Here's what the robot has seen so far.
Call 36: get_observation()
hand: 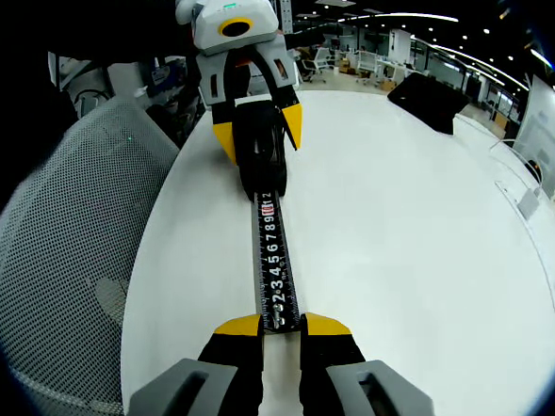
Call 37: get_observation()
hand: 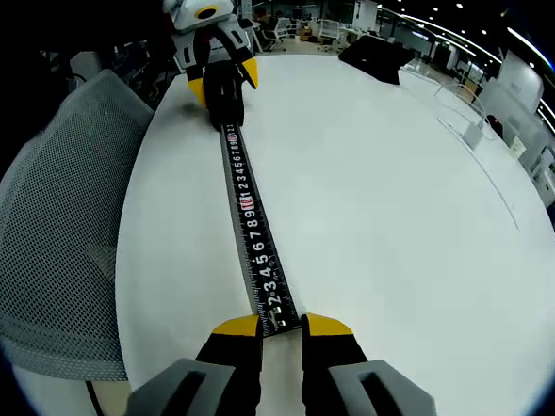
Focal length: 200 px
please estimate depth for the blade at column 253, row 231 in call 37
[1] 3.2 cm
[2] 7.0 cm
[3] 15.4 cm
3
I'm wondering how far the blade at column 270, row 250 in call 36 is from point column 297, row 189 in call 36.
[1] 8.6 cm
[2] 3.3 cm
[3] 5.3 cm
1
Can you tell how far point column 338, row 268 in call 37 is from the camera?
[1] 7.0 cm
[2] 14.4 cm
2
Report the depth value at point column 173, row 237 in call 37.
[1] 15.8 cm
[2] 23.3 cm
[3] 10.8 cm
1
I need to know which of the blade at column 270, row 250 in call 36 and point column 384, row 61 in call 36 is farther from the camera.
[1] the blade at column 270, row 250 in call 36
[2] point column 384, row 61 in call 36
2
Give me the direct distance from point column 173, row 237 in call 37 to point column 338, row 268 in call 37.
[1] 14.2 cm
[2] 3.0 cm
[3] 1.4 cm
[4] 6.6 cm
1
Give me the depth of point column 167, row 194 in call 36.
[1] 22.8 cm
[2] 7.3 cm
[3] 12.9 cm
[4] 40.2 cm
1
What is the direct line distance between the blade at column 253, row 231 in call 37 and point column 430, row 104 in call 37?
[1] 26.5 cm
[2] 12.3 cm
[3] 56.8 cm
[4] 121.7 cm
3
